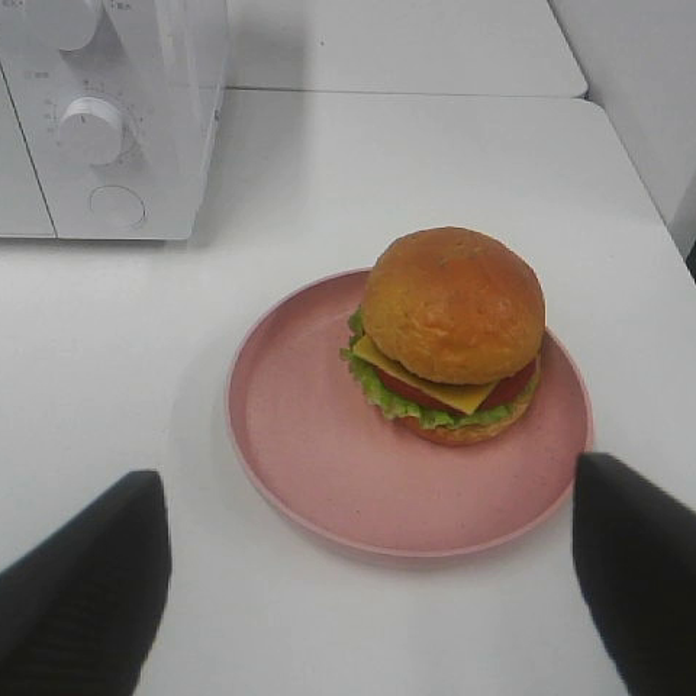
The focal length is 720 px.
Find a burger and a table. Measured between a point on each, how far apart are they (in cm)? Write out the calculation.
Burger: at (450, 326), depth: about 35.0 cm
Table: at (42, 363), depth: about 43.8 cm
Gap in the image plane: about 23.5 cm
Depth gap = 43.8 - 35.0 = 8.8 cm
Straight-line distance = sqrt(gap in the image plane^2 + depth gap^2) = sqrt(23.5^2 + 8.8^2) = 25.1 cm
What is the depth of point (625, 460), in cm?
41.6
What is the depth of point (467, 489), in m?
0.384
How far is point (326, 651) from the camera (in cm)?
33.4
